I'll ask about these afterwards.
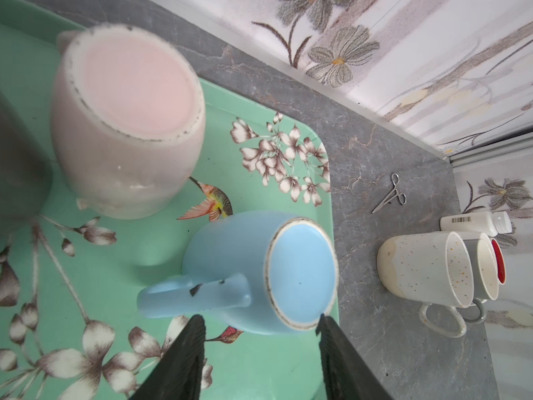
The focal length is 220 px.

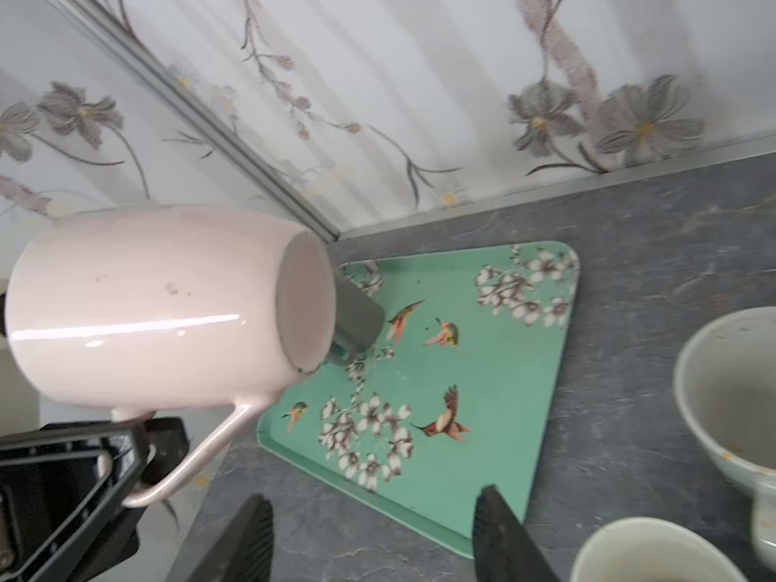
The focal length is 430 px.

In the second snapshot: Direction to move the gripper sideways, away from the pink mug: right.
